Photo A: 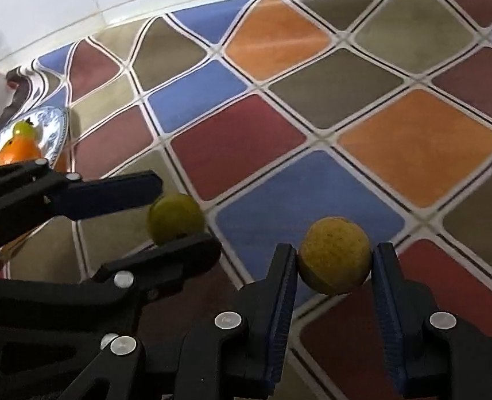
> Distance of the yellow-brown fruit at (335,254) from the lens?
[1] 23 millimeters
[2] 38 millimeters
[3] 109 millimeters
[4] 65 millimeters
[3] 109 millimeters
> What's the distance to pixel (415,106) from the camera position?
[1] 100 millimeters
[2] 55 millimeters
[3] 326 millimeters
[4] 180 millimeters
[4] 180 millimeters
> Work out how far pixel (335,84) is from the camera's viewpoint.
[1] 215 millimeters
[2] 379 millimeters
[1] 215 millimeters
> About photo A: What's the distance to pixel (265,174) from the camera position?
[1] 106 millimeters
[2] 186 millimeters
[2] 186 millimeters
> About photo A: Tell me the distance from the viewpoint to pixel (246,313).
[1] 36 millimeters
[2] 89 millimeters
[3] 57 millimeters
[2] 89 millimeters
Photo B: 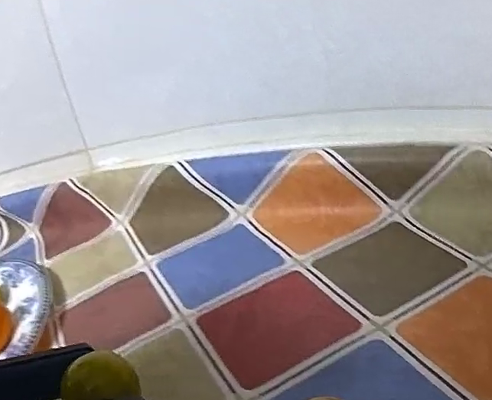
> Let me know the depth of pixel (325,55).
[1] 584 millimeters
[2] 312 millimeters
[2] 312 millimeters
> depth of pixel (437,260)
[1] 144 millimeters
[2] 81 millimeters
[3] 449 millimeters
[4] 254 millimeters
[4] 254 millimeters
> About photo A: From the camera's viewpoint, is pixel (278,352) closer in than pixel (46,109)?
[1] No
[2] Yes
[2] Yes
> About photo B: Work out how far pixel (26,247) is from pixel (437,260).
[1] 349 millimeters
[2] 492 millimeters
[1] 349 millimeters
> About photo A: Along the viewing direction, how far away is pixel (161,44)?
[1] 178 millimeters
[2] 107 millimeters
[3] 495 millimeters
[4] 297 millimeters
[4] 297 millimeters
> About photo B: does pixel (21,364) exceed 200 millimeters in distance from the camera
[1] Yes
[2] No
[2] No
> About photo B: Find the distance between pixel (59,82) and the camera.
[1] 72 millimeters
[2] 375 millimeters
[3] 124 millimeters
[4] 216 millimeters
[2] 375 millimeters
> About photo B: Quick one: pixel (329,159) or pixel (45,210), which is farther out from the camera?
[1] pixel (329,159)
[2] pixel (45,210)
[2] pixel (45,210)
